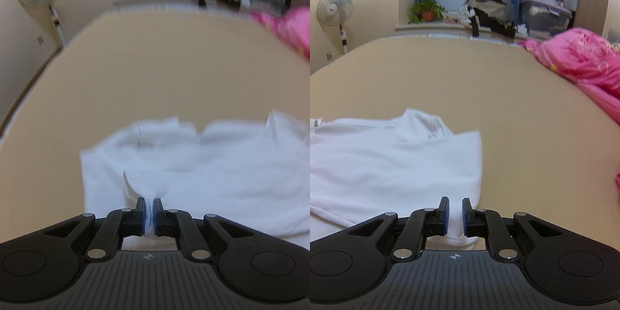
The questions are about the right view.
How far into the scene is the potted plant at <426, 12>, counting from the camera? Reply in plain English. Answer: 60.4 in or so.
How far into the scene is the surface at <596, 93>, counting from the camera? Reply in plain English. Answer: 23.2 in or so.
How far into the scene is the surface at <552, 280>, counting from the camera? Reply in plain English. Answer: 1.6 in or so.
How far into the scene is the surface at <424, 145>, counting from the camera? Reply in plain English. Answer: 8.8 in or so.
How far into the scene is the surface at <377, 205>, counting from the camera? Reply in plain English. Answer: 6.6 in or so.
How far into the scene is the surface at <398, 200>, counting from the camera? Reply in plain English. Answer: 6.9 in or so.
If I drew a straight line from the potted plant at <426, 12> to the surface at <469, 100>, how long would it be? Reply in plain English. Answer: About 76.1 in.
